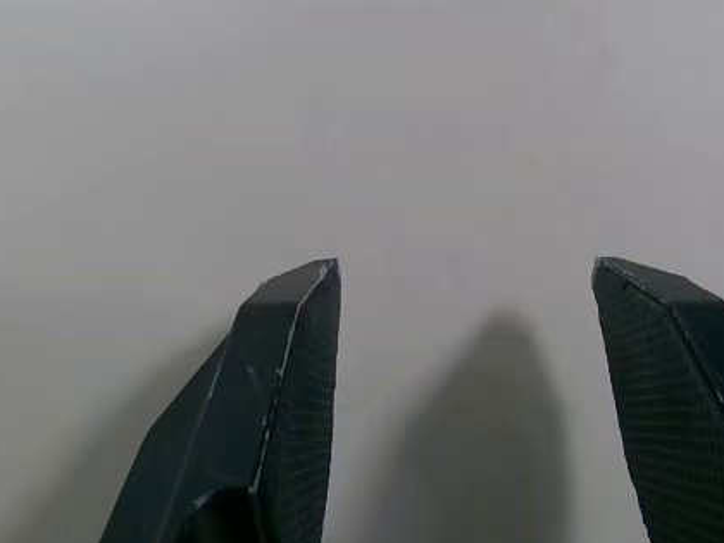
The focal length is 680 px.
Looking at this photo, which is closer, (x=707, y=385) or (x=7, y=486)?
(x=707, y=385)

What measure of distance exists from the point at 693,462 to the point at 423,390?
44 millimetres

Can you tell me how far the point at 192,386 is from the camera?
0.073m

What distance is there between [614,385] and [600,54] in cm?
8.4

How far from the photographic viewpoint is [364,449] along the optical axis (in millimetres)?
101

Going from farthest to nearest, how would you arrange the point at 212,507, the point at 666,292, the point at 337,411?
the point at 337,411 → the point at 666,292 → the point at 212,507

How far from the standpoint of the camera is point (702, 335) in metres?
0.071

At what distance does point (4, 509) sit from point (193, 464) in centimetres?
5.0

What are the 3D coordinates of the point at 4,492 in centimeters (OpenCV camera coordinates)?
(-4.9, 3.0, 9.9)

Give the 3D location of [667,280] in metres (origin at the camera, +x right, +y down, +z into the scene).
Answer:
(0.041, 0.001, 0.089)

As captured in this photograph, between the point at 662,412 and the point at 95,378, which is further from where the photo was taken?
the point at 95,378

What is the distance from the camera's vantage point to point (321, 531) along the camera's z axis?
3.63 inches

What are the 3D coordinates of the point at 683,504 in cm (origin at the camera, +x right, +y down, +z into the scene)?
(3.5, 2.5, 7.2)

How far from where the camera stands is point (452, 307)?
0.372ft

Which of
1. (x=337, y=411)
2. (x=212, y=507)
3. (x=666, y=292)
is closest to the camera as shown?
(x=212, y=507)

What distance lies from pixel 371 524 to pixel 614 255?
0.201 ft

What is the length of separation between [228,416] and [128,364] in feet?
0.152

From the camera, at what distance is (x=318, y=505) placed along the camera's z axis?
9.0 centimetres

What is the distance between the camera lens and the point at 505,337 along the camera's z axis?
11.0 centimetres

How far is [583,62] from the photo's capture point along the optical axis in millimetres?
148

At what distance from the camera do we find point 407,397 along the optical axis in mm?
105
